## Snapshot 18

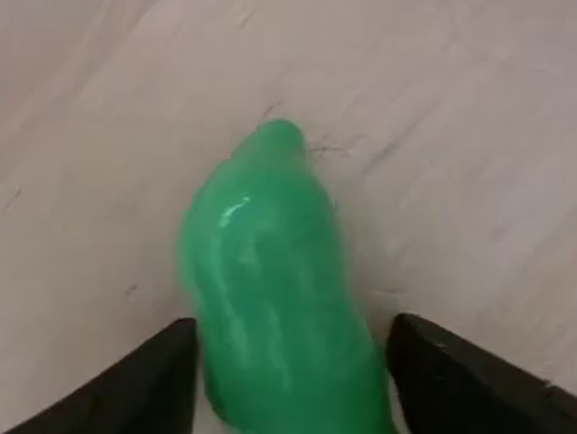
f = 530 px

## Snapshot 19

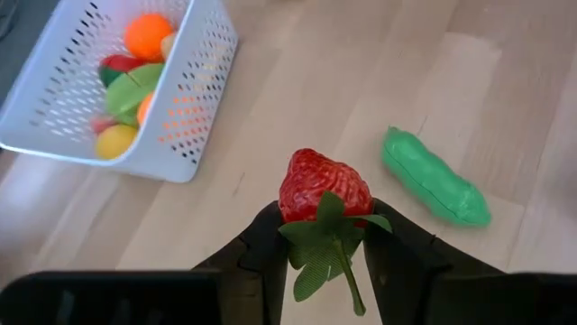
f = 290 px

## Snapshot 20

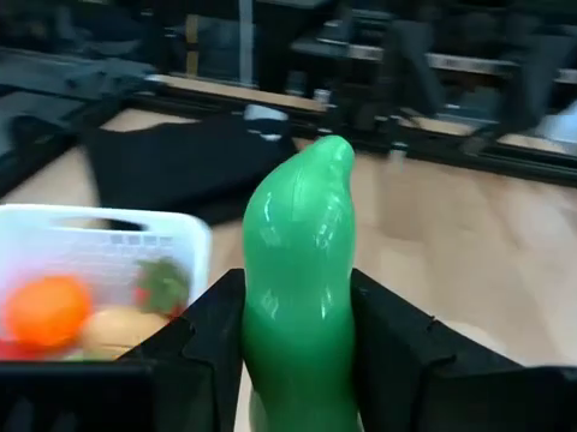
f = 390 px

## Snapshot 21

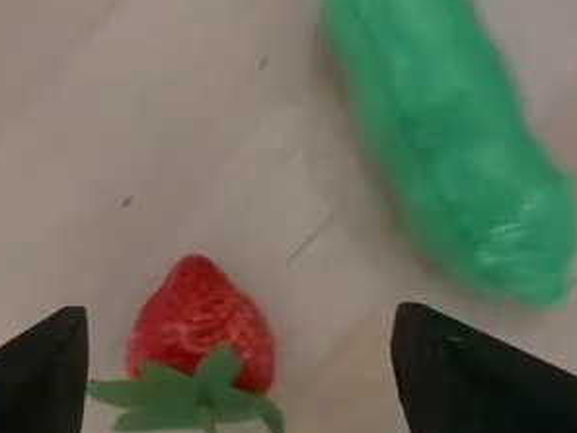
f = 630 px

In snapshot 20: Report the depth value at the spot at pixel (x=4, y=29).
About 301.4 centimetres
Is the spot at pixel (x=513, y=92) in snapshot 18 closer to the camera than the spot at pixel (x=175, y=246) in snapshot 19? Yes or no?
Yes
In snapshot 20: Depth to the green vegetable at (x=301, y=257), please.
About 7.6 centimetres
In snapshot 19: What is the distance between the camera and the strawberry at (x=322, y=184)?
About 8.6 centimetres
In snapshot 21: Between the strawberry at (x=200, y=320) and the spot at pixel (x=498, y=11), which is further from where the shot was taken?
The spot at pixel (x=498, y=11)
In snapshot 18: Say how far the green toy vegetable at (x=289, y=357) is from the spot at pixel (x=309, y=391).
About 0.7 centimetres
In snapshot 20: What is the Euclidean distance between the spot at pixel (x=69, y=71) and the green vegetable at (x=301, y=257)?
About 359.8 centimetres
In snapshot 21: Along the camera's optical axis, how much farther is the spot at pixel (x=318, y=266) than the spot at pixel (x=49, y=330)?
About 6.6 centimetres
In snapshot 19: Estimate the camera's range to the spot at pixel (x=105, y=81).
About 28.9 centimetres
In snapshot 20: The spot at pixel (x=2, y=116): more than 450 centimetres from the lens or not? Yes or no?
No
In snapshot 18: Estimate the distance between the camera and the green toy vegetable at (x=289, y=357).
About 8.8 centimetres
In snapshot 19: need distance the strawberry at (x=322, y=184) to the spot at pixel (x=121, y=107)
About 23.7 centimetres
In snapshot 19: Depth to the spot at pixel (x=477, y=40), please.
About 25.0 centimetres
